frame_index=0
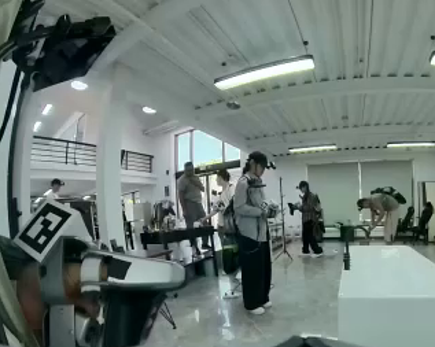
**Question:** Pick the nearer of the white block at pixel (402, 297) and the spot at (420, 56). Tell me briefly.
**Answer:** Going with the white block at pixel (402, 297).

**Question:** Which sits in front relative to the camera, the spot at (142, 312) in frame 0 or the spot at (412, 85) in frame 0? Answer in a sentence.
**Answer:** The spot at (142, 312) in frame 0 is closer to the camera.

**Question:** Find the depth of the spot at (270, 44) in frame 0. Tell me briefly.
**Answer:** Somewhere near 2.34m.

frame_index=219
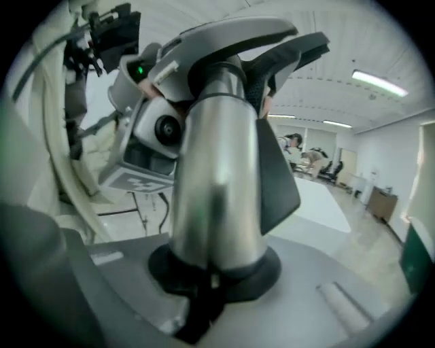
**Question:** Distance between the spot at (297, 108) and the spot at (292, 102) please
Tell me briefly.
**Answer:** Somewhere around 0.53m.

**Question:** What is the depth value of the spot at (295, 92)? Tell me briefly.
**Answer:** Estimated at 2.14m.

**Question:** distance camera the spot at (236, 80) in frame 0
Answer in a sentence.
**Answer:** That's 2.58m.

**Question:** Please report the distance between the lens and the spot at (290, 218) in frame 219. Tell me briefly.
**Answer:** Roughly 0.70m.

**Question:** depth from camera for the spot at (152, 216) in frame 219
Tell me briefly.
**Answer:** About 1.23m.

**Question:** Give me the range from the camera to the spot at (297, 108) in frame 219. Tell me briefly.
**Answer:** 3.10m or so.

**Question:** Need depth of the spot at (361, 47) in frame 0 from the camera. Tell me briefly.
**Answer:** Depth: 1.99m.

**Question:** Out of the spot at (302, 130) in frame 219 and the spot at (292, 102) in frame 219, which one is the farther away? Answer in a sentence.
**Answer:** It's the spot at (302, 130) in frame 219.

